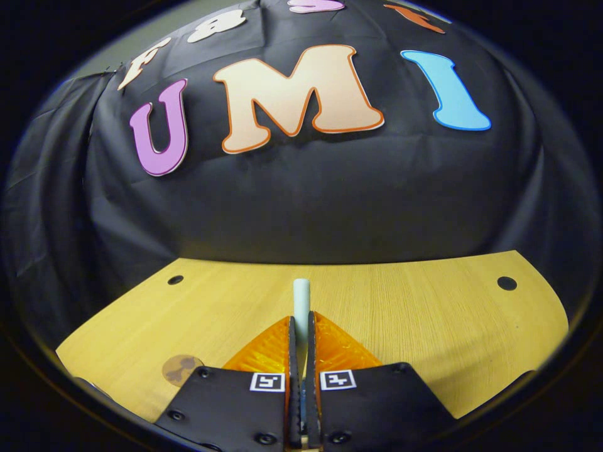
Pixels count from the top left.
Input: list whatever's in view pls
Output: A wooden table, a black cloth, colourful cut-out letters, a gripper with orange fingers and square markers, a pale stick-like object and a flat round brown patch or disc on the table.
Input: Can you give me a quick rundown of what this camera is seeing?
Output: It's a fisheye view over a light wood table with a black cloth backdrop behind it. Big colourful letters, including a clear 'UMI', are fixed to the cloth. At the bottom, a gripper with orange fingers and black-and-white markers has a pale, stick-like object between its fingers.
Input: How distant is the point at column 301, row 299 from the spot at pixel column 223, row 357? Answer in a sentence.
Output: It comes to 23.7 centimeters.
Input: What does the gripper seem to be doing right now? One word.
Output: Holding
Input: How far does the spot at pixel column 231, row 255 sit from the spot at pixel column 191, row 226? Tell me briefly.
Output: Straight line: 16.5 centimeters.
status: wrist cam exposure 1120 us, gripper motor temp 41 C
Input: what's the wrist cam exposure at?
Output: The wrist cam exposure is 1120 us.
